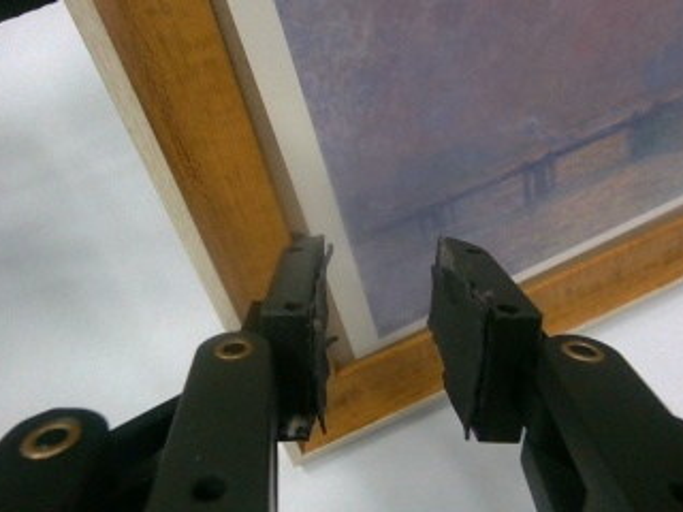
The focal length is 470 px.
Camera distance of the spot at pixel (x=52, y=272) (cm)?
24 centimetres
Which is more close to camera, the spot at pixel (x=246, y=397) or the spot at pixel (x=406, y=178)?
The spot at pixel (x=246, y=397)
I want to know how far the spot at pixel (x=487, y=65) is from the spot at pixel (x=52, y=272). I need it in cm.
23 centimetres
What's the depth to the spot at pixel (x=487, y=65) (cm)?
12 centimetres
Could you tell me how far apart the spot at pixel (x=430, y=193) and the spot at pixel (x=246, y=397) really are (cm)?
9 centimetres
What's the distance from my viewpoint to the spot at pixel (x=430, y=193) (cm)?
13 centimetres
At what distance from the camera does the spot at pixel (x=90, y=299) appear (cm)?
23 centimetres
